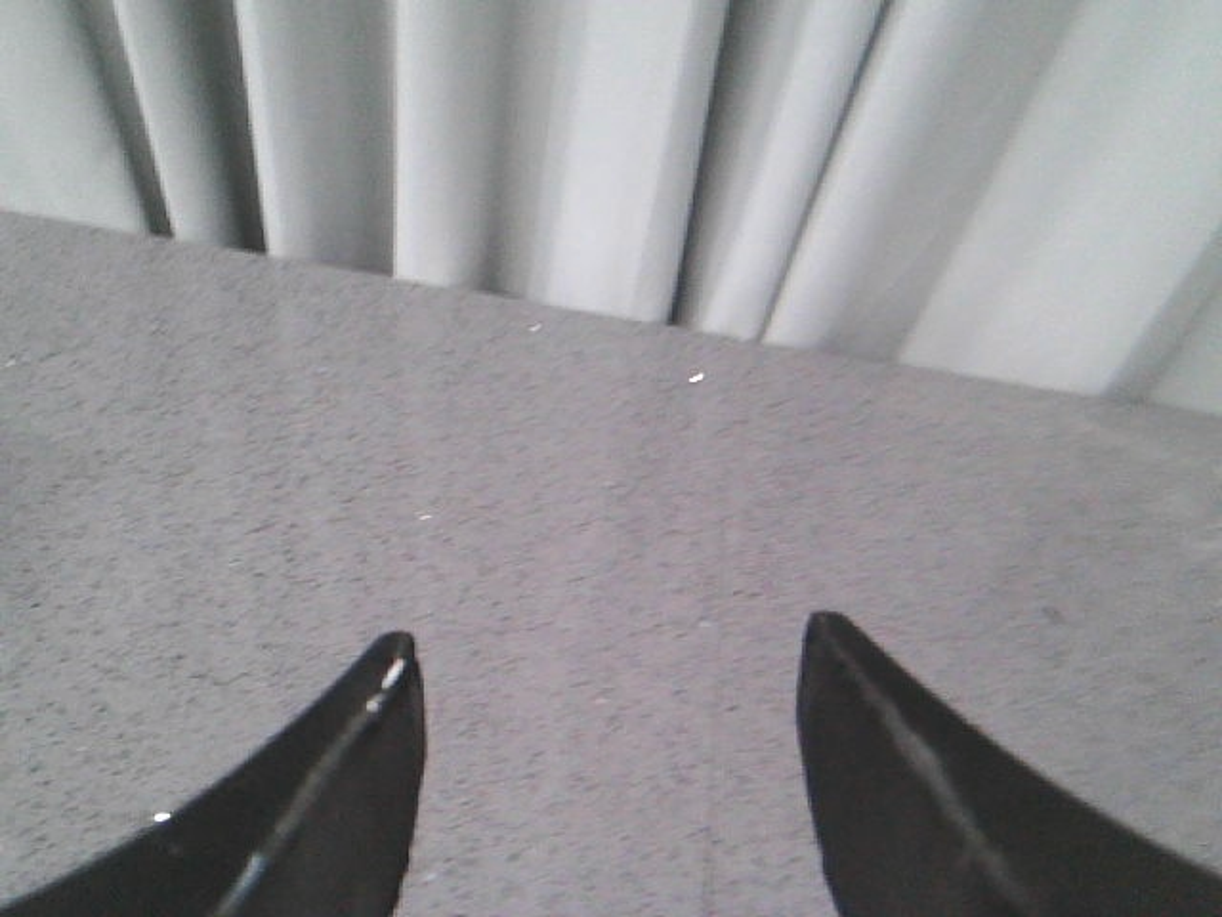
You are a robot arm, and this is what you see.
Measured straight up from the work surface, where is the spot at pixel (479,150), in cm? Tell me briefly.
It's 9.2cm up.
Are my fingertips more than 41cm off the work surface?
no
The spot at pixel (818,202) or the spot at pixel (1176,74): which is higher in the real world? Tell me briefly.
The spot at pixel (1176,74) is higher.
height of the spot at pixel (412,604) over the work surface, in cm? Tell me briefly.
It's 0.0cm up.
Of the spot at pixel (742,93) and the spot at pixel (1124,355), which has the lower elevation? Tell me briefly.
It's the spot at pixel (1124,355).
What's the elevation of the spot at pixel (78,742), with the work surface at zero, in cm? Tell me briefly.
It's 0.0cm up.
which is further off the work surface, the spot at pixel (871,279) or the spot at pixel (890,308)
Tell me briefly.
The spot at pixel (871,279) is higher.
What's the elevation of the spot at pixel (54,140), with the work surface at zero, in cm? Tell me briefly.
Its height is 6.0cm.
